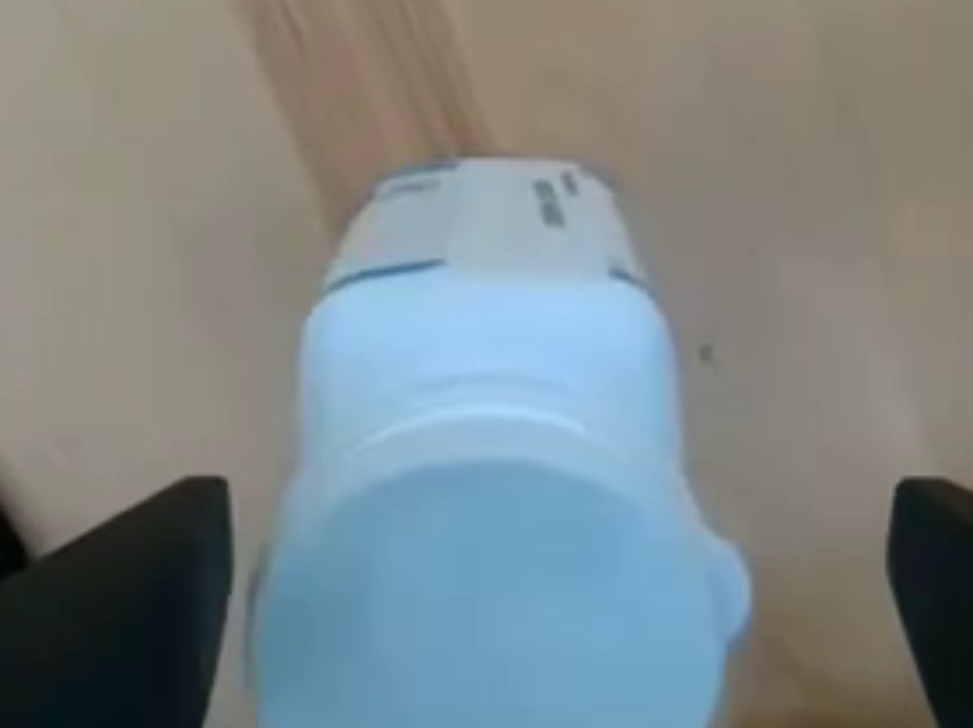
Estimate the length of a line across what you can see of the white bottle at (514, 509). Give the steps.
Real size ≈ 3.6 cm
Opposite edges: (300, 467), (733, 552)
Apparent size = √((733 - 300)² + (552 - 467)²) = 441 px
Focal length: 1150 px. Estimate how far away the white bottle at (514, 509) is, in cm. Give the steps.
Distance from the camera = focal length × real size / apparent size = 1150 × 3.6 / 441 = 9.4 cm
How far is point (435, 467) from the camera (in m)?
0.086
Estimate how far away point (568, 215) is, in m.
0.134
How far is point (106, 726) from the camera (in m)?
0.076
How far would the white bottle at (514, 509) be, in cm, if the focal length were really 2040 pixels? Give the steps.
Distance from the camera = focal length × real size / apparent size = 2040 × 3.6 / 441 = 16.7 cm
